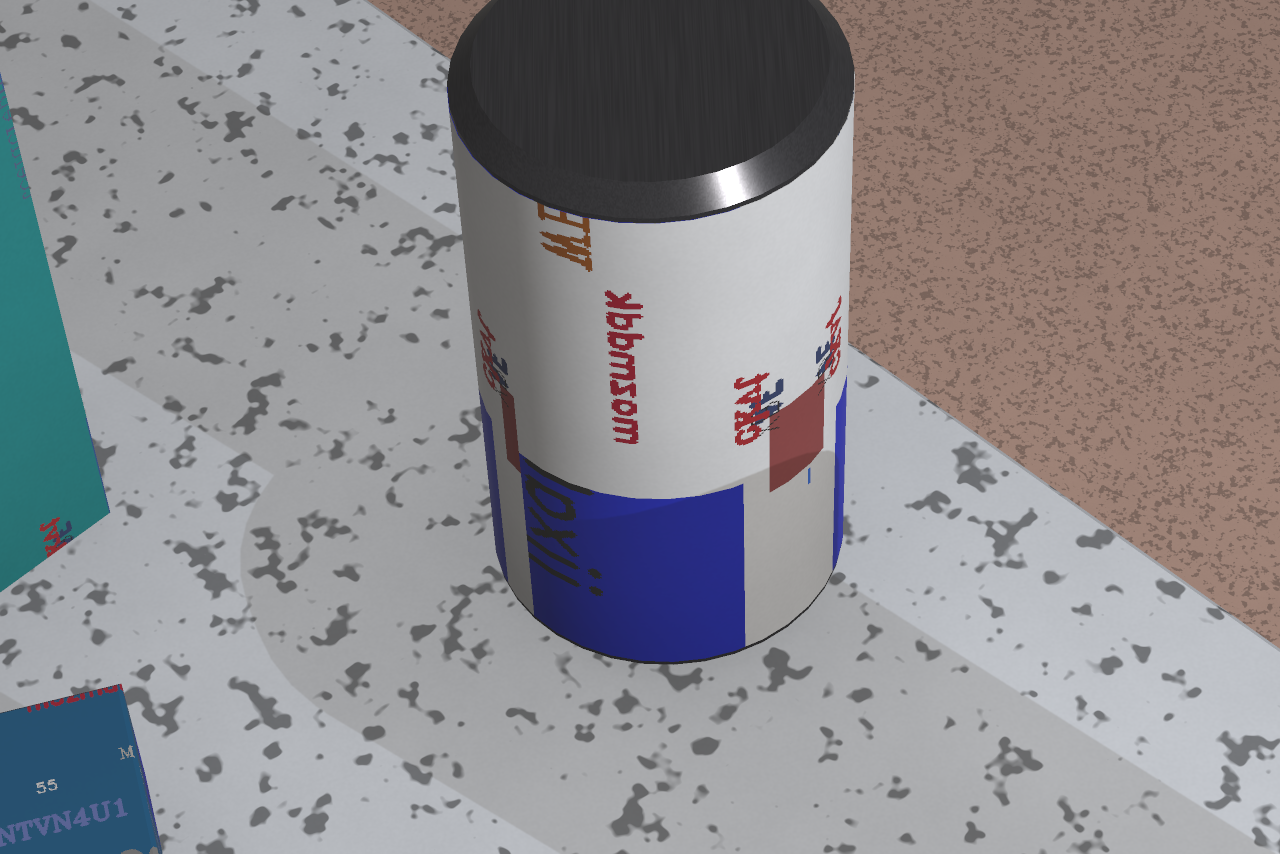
What's the depth to the can @ (x=659, y=310)? In centimeters, please. 49.4 cm.
Is the spot at (x=1026, y=800) nearer the camera than the spot at (x=830, y=1) is? Yes.
distance from camera to the spot at (x=197, y=347)? In centimeters, please. 62.6 cm.
Does the spot at (x=975, y=302) lie farther from the camera than the spot at (x=1265, y=718)? Yes.
what is distance between the can @ (x=659, y=310) and the spot at (x=1265, y=718)
In centimeters, please. 14.5 cm.
I'm checking: the spot at (x=79, y=762) further than 130 cm from the camera? No.
If I'm looking through this camera, how far away is the spot at (x=1083, y=241)? In centimeters, please. 148.5 cm.
